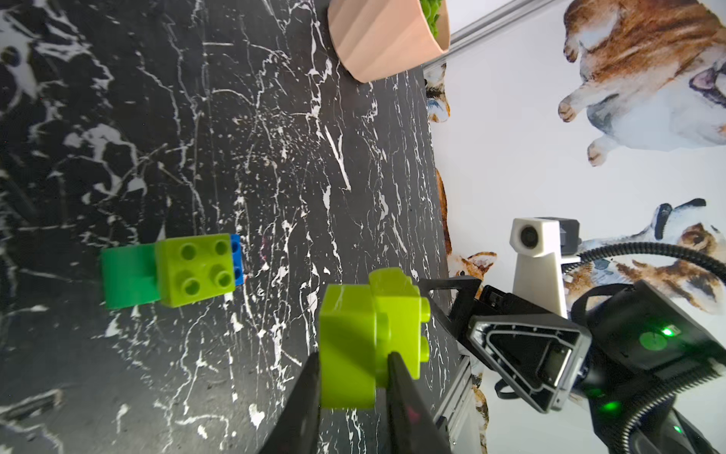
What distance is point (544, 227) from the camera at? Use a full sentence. The picture puts point (544, 227) at a depth of 21.6 cm.
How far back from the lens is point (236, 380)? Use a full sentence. Point (236, 380) appears at a camera distance of 19.6 cm.
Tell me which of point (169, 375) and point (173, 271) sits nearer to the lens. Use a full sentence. Point (169, 375) and point (173, 271) differ in depth, and the closer of them is point (173, 271).
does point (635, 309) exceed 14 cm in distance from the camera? Yes.
